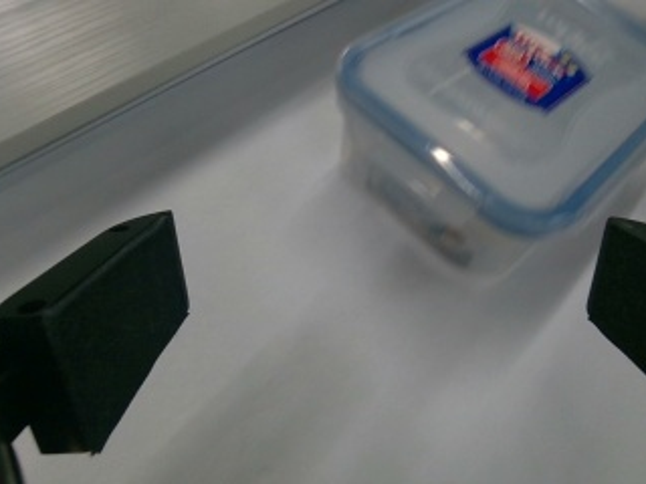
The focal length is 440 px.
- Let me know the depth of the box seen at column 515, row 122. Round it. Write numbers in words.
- thirteen centimetres
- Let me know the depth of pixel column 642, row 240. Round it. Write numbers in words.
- seven centimetres
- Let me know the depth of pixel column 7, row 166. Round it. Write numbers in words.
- seventeen centimetres
